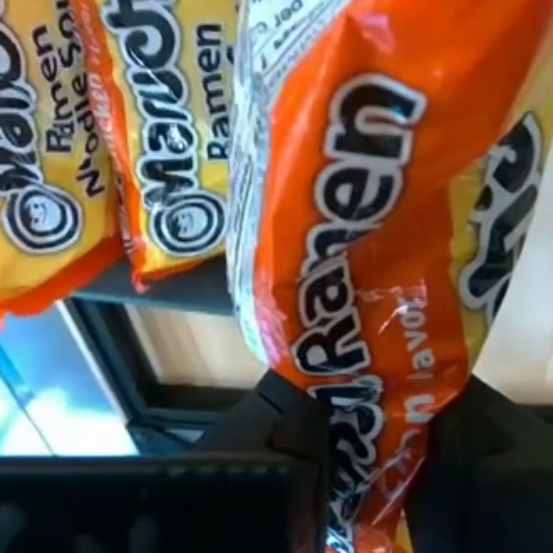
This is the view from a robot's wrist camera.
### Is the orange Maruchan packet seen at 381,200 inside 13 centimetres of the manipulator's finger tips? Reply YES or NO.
YES

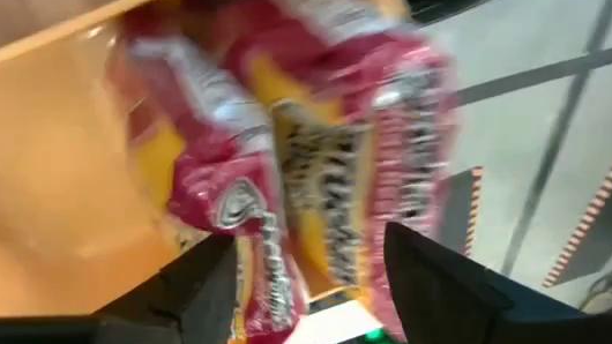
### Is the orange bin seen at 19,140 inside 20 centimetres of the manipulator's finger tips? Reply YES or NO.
YES

